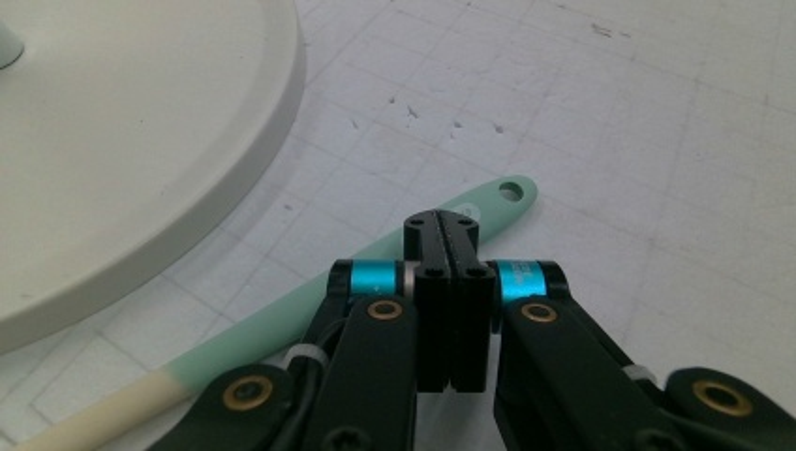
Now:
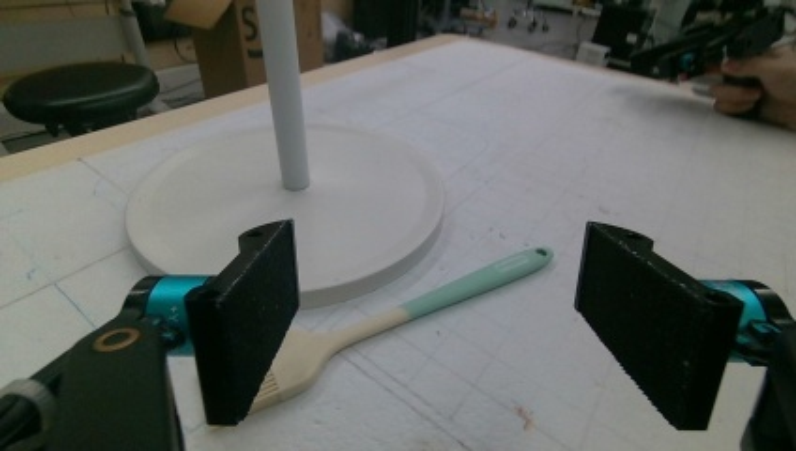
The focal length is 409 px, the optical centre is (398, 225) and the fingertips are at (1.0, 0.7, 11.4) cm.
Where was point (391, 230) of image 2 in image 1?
[176, 140]
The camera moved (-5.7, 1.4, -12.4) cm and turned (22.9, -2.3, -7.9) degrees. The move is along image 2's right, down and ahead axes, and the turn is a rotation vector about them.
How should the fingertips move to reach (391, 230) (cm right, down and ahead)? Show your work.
Same point in image 1: (176, 140)
Lens distortion: small
Without the rotation = (176, 140) rotated by (-22.9, 2.3, 7.9) degrees = (202, 277)
Shift in x = 202 - 391 = -189 px
Pixels from centre = 202 - 398 = -196 px
Depth = (focal length × move right - pixels from centre × move ahead) / shift = (409 × (-5.7) - (-196) × (-12.4)) / (-189) = (-2331.3 - 2430.4) / (-189) = -4761.7 / (-189) = 25.2 cm
Right of the camera = (x - centre x) × depth / focal length = (391 - 398) × 25.2 / 409 = -0.4 cm
Down from the camera = (y - centre y) × depth / focal length = (230 - 225) × 25.2 / 409 = 0.3 cm
Offset = (right, down, depth) - fingertips = (-0.4, 0.3, 25.2) - (1.0, 0.7, 11.4) = (-1.4, -0.4, 13.8) cm
Between the fingers? no
